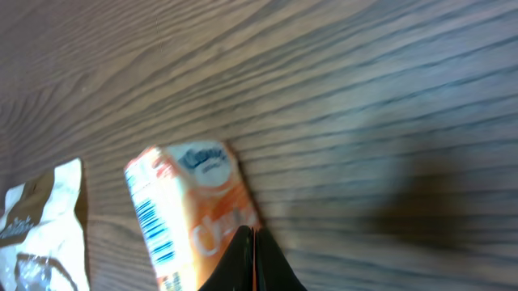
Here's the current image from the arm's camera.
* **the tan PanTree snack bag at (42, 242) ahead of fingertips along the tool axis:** 3.2 in.
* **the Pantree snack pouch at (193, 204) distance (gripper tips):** 1.1 in.
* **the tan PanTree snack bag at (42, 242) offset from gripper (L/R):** 6.7 in to the left.
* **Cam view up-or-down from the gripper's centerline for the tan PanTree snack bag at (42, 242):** Down.
